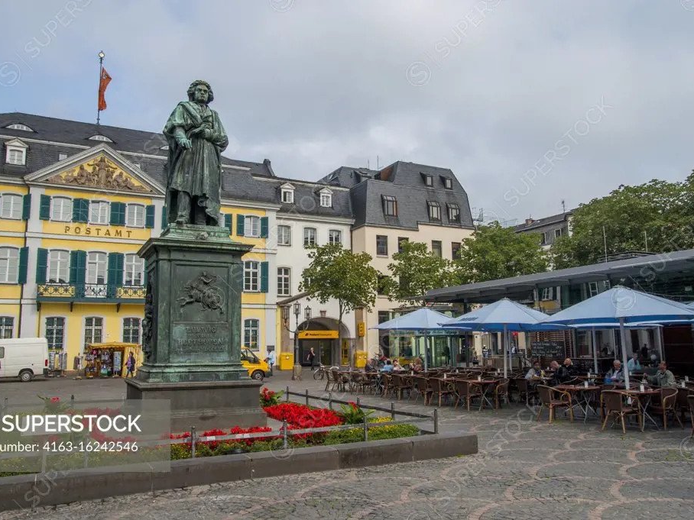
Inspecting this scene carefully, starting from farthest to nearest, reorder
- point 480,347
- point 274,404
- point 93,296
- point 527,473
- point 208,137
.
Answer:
point 480,347, point 93,296, point 274,404, point 208,137, point 527,473

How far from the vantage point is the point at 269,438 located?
774 centimetres

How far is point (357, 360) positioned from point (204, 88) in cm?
3228

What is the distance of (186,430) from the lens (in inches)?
320

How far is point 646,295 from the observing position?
513 inches

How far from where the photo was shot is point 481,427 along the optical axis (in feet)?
38.9

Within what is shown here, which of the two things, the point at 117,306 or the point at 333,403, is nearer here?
the point at 333,403

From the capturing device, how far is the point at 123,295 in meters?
33.2

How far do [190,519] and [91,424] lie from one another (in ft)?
8.51

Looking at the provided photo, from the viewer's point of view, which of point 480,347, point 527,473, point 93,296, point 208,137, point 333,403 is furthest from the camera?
point 480,347

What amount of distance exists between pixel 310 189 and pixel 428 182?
11412 millimetres

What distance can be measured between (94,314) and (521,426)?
2689cm

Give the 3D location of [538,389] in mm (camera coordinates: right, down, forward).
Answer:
(4317, 2914, 13710)

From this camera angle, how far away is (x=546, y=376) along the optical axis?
16.8 meters

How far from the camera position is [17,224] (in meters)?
31.7

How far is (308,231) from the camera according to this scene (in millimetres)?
41998

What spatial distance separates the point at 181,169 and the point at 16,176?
88.9ft

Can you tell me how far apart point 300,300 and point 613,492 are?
32.0m

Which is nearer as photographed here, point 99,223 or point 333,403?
point 333,403

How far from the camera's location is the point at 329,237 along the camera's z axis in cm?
4283

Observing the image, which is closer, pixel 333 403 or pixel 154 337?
pixel 154 337

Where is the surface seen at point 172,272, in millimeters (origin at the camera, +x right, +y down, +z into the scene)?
(-2506, 176, 8646)

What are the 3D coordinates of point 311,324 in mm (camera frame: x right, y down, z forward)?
(-2503, 4516, 42532)
